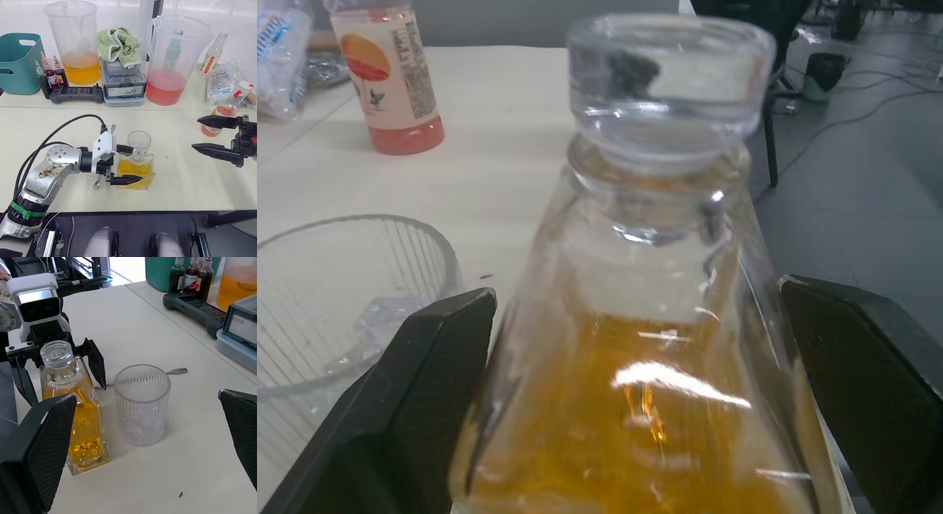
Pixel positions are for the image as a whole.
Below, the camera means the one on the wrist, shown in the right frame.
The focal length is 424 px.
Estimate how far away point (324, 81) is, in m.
0.481
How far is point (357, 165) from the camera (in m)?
0.354
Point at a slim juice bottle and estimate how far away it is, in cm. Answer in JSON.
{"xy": [396, 77], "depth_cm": 33.6}
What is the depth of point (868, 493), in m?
0.067
